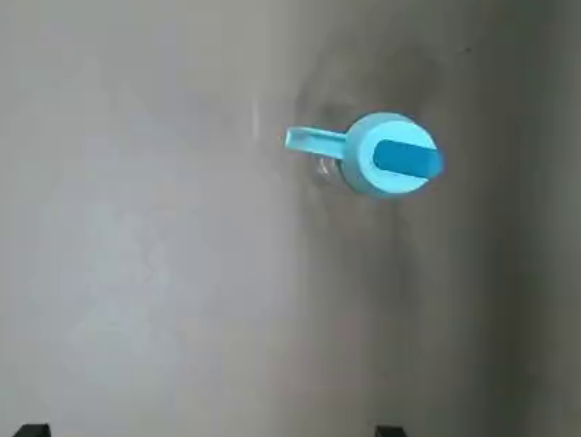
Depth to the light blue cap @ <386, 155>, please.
41.3cm

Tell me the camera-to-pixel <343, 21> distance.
58.8cm

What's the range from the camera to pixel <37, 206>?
58.3cm

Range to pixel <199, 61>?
57.9cm

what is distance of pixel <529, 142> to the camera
62.8cm

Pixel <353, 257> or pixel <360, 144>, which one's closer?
pixel <360, 144>

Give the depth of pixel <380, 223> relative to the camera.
62.5cm

